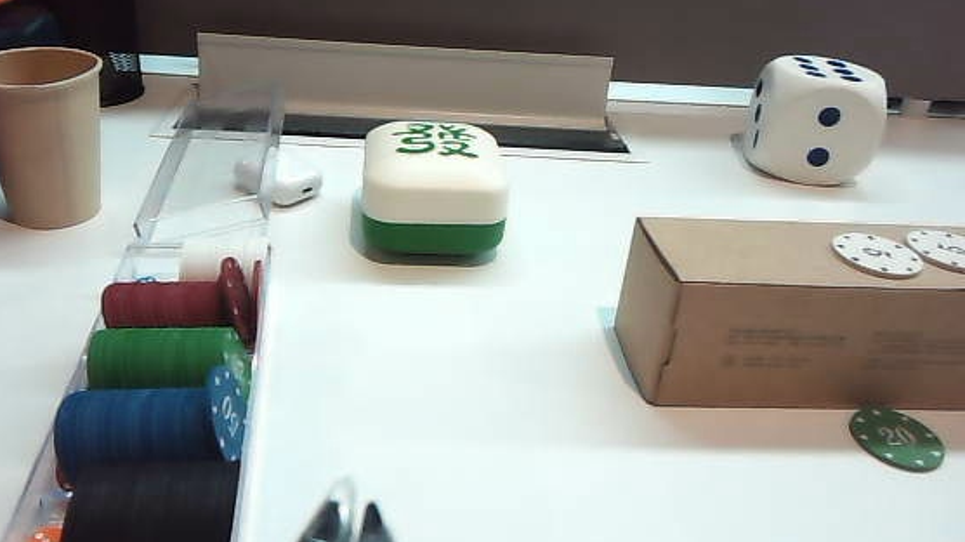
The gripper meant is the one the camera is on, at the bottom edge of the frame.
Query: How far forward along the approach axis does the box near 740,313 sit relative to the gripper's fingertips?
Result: 22 cm
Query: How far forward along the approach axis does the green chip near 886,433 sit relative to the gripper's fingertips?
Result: 20 cm
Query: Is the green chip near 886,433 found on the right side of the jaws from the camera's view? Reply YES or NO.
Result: YES
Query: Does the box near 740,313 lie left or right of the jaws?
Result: right
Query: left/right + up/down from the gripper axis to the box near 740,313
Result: right 15 cm / down 12 cm
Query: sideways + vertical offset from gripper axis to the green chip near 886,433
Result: right 22 cm / down 18 cm
